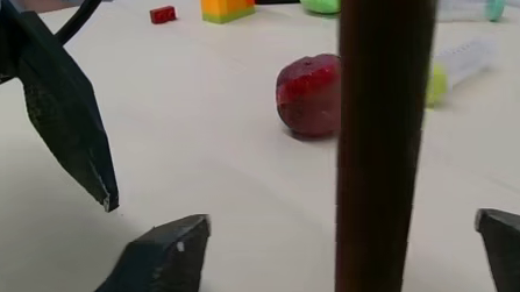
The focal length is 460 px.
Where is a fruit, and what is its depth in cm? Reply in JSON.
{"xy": [307, 86], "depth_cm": 30.6}
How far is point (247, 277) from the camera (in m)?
0.217
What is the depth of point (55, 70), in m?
0.130
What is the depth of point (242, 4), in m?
0.570
